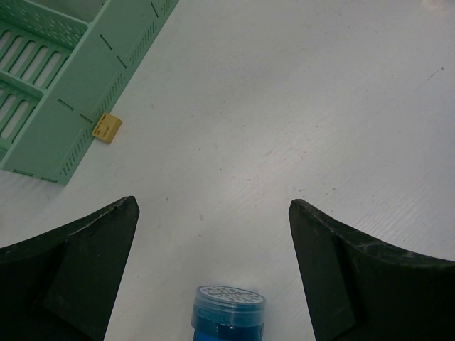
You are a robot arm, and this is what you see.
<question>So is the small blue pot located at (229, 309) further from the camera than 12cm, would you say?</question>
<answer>yes</answer>
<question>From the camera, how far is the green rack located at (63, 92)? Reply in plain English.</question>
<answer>That's 27.6cm.</answer>
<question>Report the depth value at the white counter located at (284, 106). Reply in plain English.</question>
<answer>I'd estimate 32.2cm.</answer>
